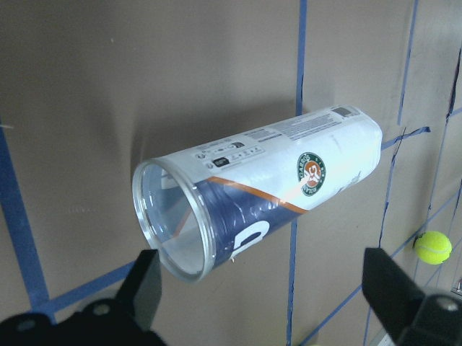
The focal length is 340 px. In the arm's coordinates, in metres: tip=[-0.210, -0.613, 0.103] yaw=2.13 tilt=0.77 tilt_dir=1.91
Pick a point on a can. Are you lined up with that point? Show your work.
Can: pixel (211, 198)
Going straight down, the gripper lands at: (223, 231)
Gap right in the image ≈ -0.002 m
Gap up in the image ≈ 0.018 m
Image right, in the arm's axes = (cos(yaw), sin(yaw)) = (cos(2.13), sin(2.13)) = (-0.531, 0.848)
Image up, in the arm's axes = (-sin(yaw), cos(yaw)) = (-0.848, -0.531)
Move = gap right × image right + gap up × image up = -0.002 × (-0.531, 0.848) + 0.018 × (-0.848, -0.531) = (-0.014, -0.011) m
Target = tip + move = (-0.210, -0.613) + (-0.014, -0.011) = (-0.224, -0.624) m
Distance to move = √((-0.014)² + (-0.011)²) = 0.018 m
Lined up (within 0.02 m)? 0.018 < 0.02, so yes
